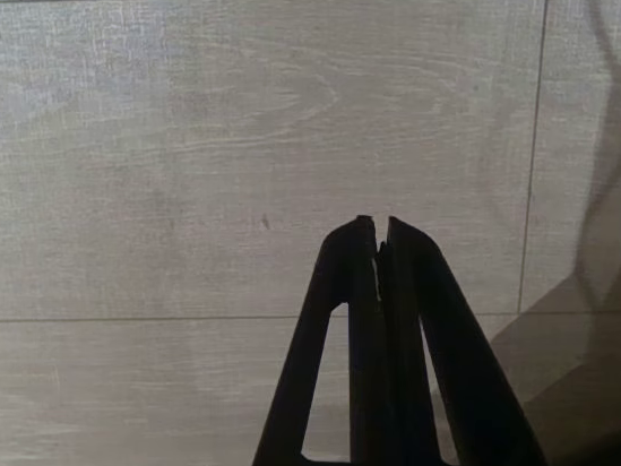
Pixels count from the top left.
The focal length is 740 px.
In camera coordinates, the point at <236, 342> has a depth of 48.0 cm.
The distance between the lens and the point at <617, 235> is 45.0 cm.
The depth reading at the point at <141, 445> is 51.0 cm.
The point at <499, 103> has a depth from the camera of 42.5 cm.
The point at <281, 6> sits 41.0 cm from the camera.
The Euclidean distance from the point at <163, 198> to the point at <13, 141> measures 9.3 cm.
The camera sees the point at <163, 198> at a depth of 44.8 cm.
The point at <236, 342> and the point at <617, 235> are 24.7 cm apart.
